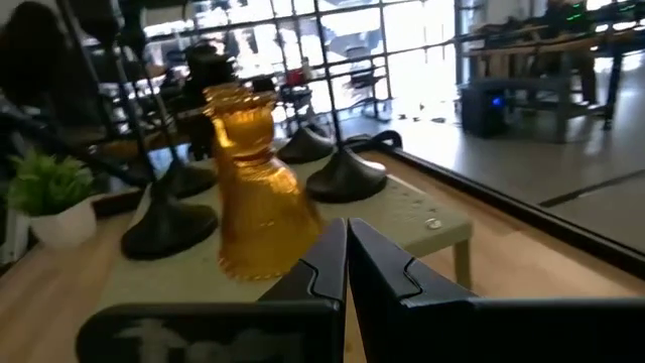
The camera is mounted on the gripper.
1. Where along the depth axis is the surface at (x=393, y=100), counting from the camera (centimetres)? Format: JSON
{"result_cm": 505.2}
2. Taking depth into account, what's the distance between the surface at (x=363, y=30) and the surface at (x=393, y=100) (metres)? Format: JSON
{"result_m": 1.103}
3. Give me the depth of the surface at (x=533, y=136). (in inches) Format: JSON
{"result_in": 129.1}
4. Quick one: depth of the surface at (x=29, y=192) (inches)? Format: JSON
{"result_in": 20.6}
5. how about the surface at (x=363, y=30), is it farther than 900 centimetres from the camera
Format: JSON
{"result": false}
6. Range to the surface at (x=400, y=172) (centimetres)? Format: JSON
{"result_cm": 64.7}
